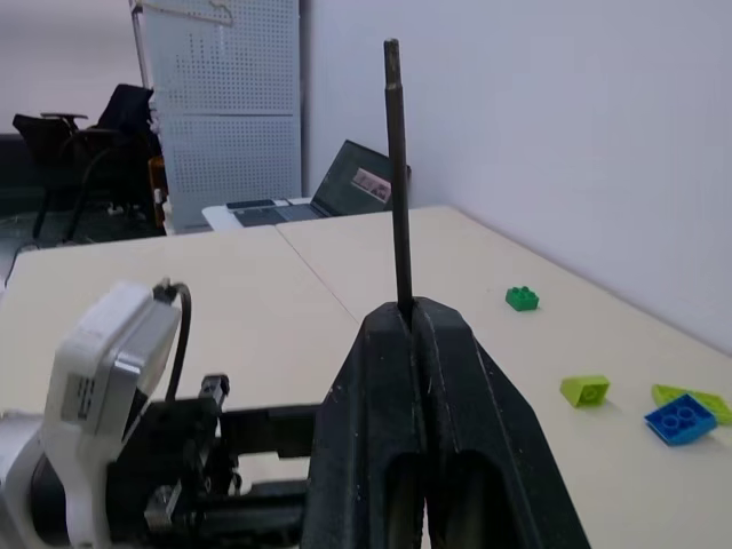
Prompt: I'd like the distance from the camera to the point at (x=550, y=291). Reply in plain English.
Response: The point at (x=550, y=291) lies at roughly 63.6 centimeters from the camera.

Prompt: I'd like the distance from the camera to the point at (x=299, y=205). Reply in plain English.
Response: The point at (x=299, y=205) lies at roughly 116.4 centimeters from the camera.

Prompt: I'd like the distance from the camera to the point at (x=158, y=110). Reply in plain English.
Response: The point at (x=158, y=110) lies at roughly 119.7 centimeters from the camera.

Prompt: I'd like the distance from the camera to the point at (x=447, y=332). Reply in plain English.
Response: The point at (x=447, y=332) lies at roughly 7.7 centimeters from the camera.

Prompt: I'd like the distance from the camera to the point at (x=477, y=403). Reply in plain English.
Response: The point at (x=477, y=403) lies at roughly 6.4 centimeters from the camera.

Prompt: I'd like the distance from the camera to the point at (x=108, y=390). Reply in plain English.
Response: The point at (x=108, y=390) lies at roughly 13.8 centimeters from the camera.

